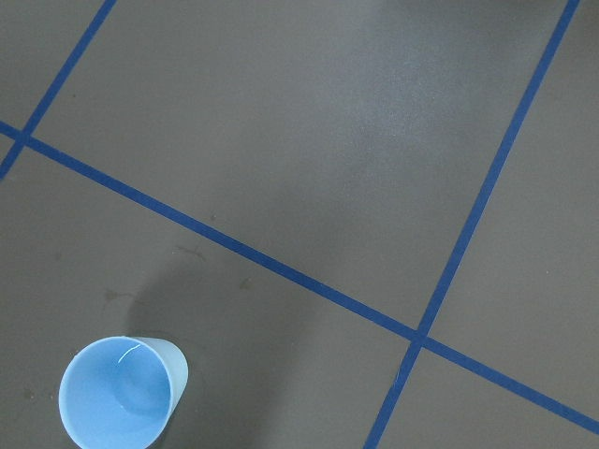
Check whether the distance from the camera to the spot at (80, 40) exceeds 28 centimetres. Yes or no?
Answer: Yes.
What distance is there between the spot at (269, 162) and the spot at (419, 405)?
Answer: 24.7 centimetres.
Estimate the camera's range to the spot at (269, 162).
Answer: 39.1 centimetres.
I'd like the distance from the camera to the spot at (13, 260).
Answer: 37.8 centimetres.
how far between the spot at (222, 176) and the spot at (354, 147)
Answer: 12.3 centimetres.
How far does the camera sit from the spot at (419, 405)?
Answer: 36.2 centimetres.
